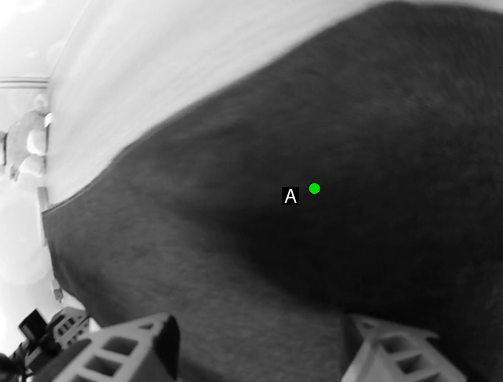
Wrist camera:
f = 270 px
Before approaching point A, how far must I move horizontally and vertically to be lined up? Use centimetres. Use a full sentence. Before approaching point A, the arm must first move 1.8 cm to the right and 4.3 cm up.
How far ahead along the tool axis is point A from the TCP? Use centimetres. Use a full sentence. Counting only the direction the gripper points, point A is ahead of the jaw tips by 3.0 cm.
